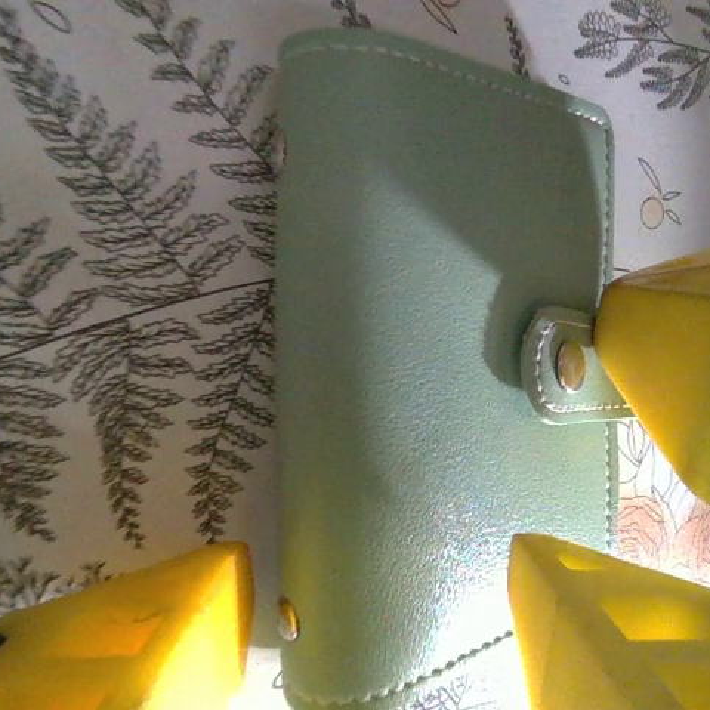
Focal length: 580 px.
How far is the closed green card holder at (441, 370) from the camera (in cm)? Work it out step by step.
Real size ≈ 10.1 cm
Edge pixels: (439, 51), (450, 661)
Size in the image = √((450 - 439)² + (661 - 51)²) = 610 px
Distance from the camera = focal length · real size / size in the image = 580 · 10.1 / 610 = 9.6 cm
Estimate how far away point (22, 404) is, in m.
0.08
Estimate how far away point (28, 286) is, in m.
0.08
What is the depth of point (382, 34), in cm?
8.4
